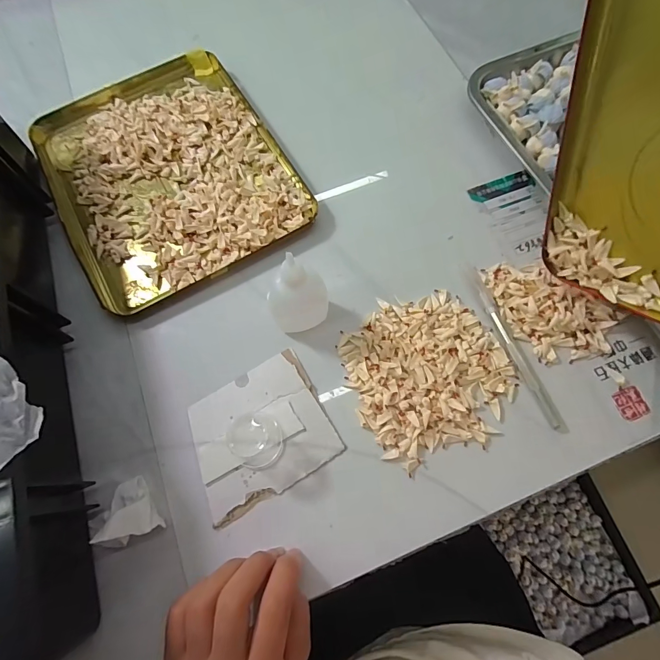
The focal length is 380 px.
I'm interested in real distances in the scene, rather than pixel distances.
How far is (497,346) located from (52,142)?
458 mm

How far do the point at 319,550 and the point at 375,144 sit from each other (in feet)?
1.21

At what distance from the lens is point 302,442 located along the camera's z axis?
28.1 cm

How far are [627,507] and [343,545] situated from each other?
1.13m

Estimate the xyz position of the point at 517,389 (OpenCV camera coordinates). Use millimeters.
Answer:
(146, 47, 296)

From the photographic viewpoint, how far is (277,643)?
214 mm

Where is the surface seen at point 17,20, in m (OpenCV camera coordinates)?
(-0.359, -0.355, 0.439)

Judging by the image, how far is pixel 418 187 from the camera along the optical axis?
0.36 metres

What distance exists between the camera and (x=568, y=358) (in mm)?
304

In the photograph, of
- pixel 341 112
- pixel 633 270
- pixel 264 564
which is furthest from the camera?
pixel 341 112

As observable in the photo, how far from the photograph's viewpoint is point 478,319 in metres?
0.31

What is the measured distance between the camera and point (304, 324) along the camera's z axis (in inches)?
11.90

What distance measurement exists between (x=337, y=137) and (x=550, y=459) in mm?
351

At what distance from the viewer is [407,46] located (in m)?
0.44

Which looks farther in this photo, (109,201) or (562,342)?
(109,201)

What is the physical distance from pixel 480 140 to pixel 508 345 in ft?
0.71

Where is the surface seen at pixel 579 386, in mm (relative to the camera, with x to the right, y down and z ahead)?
(196, 44, 300)

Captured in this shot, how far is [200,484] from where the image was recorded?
27.1 centimetres

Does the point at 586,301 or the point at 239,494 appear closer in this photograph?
the point at 239,494

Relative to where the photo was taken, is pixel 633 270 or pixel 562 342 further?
pixel 562 342

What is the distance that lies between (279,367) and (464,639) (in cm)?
30.0

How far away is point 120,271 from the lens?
1.086ft

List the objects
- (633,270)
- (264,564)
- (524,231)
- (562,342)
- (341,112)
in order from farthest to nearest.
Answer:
(341,112) > (524,231) > (562,342) > (633,270) > (264,564)
